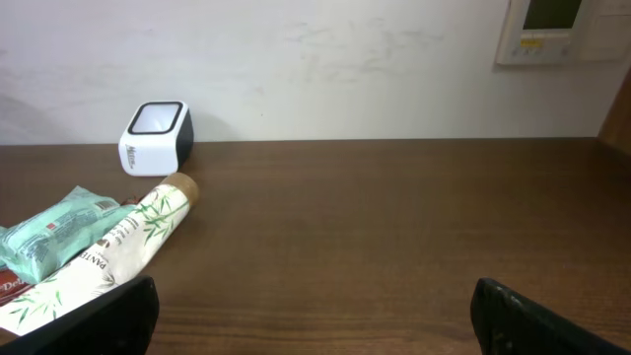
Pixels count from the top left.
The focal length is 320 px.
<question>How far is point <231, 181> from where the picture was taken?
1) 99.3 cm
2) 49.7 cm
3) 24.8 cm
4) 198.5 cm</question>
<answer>2</answer>
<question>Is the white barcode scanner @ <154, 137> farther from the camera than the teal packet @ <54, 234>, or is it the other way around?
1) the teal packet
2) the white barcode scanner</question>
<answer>2</answer>
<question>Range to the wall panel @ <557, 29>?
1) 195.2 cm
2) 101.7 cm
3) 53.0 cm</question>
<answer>3</answer>
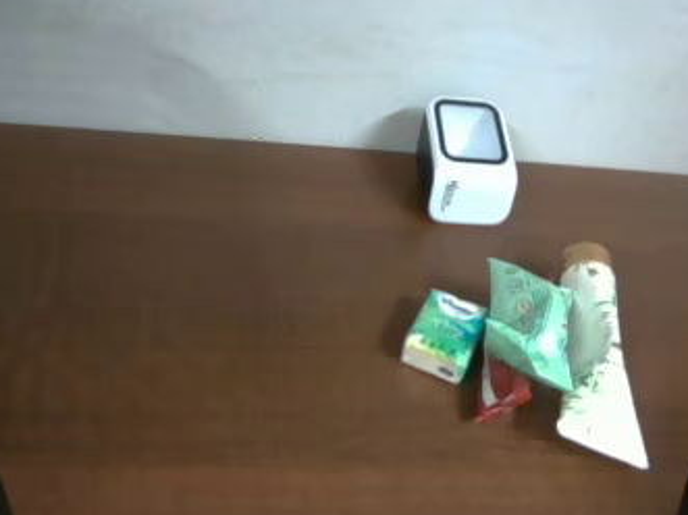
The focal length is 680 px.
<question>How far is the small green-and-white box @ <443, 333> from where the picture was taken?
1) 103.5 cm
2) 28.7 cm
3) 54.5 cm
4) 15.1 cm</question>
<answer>3</answer>
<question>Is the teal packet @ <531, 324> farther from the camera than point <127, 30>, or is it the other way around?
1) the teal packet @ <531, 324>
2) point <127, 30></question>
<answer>2</answer>
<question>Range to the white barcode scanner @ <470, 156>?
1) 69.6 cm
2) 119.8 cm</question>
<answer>1</answer>
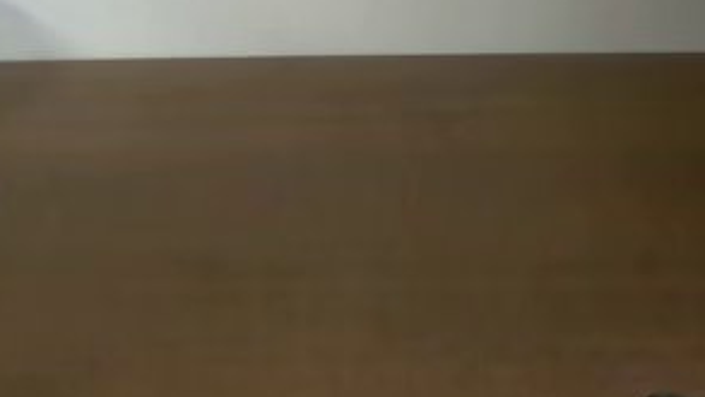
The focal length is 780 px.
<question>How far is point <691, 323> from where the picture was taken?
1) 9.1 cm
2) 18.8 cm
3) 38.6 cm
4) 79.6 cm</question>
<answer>3</answer>
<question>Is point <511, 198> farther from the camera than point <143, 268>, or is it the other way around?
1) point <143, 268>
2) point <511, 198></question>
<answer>2</answer>
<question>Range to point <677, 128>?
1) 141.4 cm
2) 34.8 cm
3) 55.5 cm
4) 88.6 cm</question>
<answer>3</answer>
